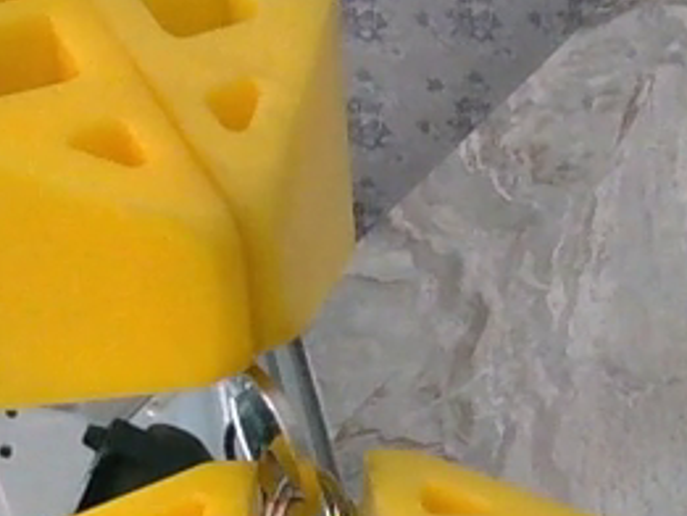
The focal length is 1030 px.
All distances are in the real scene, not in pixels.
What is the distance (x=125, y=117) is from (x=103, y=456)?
0.410m

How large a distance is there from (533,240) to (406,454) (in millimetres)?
509

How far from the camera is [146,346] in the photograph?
8.0 centimetres

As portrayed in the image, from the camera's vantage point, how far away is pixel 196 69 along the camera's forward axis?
82mm

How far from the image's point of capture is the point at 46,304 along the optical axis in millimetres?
80

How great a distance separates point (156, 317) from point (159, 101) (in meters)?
0.017

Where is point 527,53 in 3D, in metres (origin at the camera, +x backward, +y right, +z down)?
(-0.761, 0.137, -0.153)

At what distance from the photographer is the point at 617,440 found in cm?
47.1

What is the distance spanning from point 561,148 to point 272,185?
566 millimetres

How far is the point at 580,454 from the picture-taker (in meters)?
0.482

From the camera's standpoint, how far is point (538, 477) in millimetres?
492

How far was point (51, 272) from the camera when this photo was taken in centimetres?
7.8

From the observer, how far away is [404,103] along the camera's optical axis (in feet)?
2.497

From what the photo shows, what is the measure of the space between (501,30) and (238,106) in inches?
27.31

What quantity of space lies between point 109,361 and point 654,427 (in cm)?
41.3

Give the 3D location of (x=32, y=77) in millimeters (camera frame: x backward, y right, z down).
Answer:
(-85, -26, -15)

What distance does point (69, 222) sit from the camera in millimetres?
75

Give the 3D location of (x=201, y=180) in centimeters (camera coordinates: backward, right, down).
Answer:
(-7.5, -1.0, -0.6)
